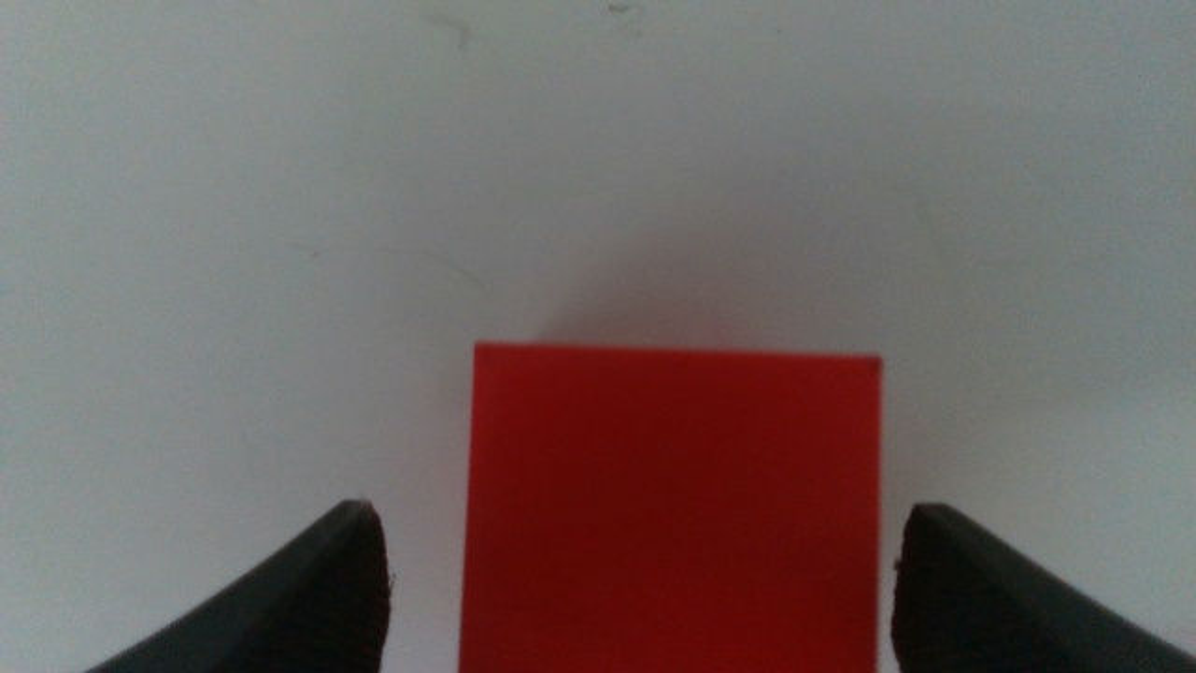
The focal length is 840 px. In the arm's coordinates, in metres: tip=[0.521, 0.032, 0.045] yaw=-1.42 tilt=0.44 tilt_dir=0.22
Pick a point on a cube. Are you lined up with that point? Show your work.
Cube: at (675, 505)
Going straight down, the gripper lands at: (645, 560)
Error right in the picture ~ 0.003 m
Error up in the picture ~ 0.010 m
Picture right, in the arm's axes = (cos(yaw), sin(yaw)) = (cos(-1.42), sin(-1.42)) = (0.150, -0.989)
Picture up, in the arm's axes = (-sin(yaw), cos(yaw)) = (0.989, 0.150)
Move = error right * picture right + error up * picture up = 0.003 * (0.150, -0.989) + 0.010 * (0.989, 0.150) = (0.010, -0.001) m
Target = tip + move = (0.521, 0.032) + (0.010, -0.001) = (0.531, 0.031) m
Distance to move = sqrt(0.010**2 + (-0.001)**2) = 0.010 m
Lined up (within 0.02 m)? 0.010 < 0.02, so yes
